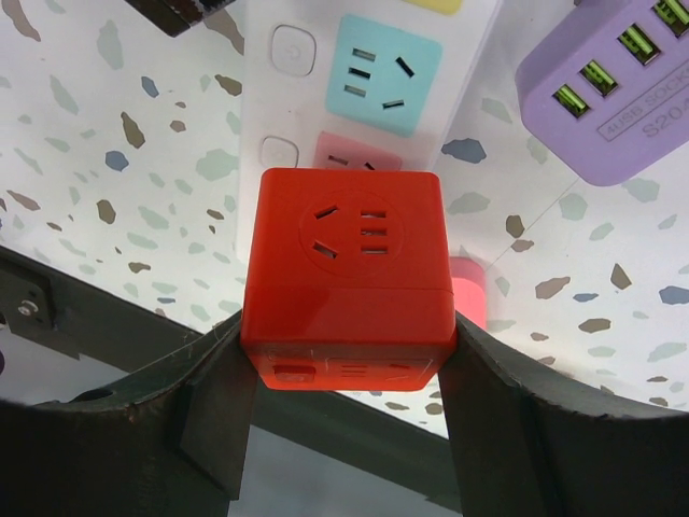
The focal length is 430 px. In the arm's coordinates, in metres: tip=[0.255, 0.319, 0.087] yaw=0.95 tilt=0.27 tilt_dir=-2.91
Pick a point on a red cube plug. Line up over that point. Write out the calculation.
Red cube plug: pixel (342, 269)
Spot straight below the gripper: (348, 315)
Gap right in the picture ≈ 0.000 m
Gap up in the picture ≈ 0.028 m
Picture right, in the arm's axes = (cos(yaw), sin(yaw)) = (cos(0.95), sin(0.95)) = (0.582, 0.813)
Picture up, in the arm's axes = (-sin(yaw), cos(yaw)) = (-0.813, 0.582)
Move = gap right × picture right + gap up × picture up = 0.000 × (0.582, 0.813) + 0.028 × (-0.813, 0.582) = (-0.023, 0.016) m
Target = tip + move = (0.255, 0.319) + (-0.023, 0.016) = (0.232, 0.335) m
Distance to move = √((-0.023)² + 0.016²) = 0.028 m
Lined up to begin with (within 0.02 m)? 0.028 ≥ 0.02, so no
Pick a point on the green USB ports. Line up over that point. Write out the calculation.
Green USB ports: pixel (601, 75)
Spot straight below the gripper: (348, 315)
Gap right in the picture ≈ 0.068 m
Gap up in the picture ≈ 0.071 m
Picture right, in the arm's axes = (cos(yaw), sin(yaw)) = (cos(0.95), sin(0.95)) = (0.582, 0.813)
Picture up, in the arm's axes = (-sin(yaw), cos(yaw)) = (-0.813, 0.582)
Move = gap right × picture right + gap up × picture up = 0.068 × (0.582, 0.813) + 0.071 × (-0.813, 0.582) = (-0.018, 0.097) m
Target = tip + move = (0.255, 0.319) + (-0.018, 0.097) = (0.237, 0.416) m
Distance to move = √((-0.018)² + 0.097²) = 0.099 m
Lined up to begin with (within 0.02 m)? 0.099 ≥ 0.02, so no
